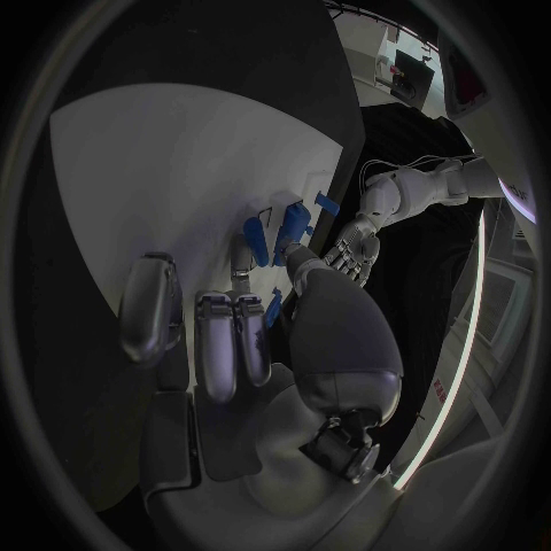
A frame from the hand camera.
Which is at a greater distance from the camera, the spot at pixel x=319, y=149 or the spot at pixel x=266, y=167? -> The spot at pixel x=319, y=149 lies farther out.
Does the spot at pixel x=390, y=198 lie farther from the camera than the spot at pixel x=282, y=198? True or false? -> True
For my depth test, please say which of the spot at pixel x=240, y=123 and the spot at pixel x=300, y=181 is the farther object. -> Probably the spot at pixel x=300, y=181.
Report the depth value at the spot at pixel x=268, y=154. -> Maybe 125 millimeters.
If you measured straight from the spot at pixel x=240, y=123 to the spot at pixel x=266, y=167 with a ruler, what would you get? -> Just about 49 millimeters.
